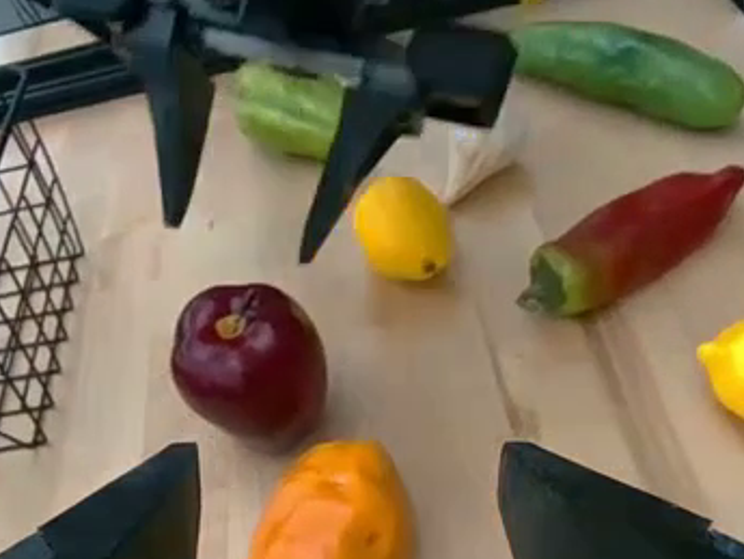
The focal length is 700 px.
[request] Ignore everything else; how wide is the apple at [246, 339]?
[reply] The apple at [246, 339]: about 6.8 centimeters.
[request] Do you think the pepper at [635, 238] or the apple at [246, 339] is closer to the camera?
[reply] The apple, I think.
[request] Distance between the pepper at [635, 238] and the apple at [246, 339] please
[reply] Around 20.4 centimeters, point to point.
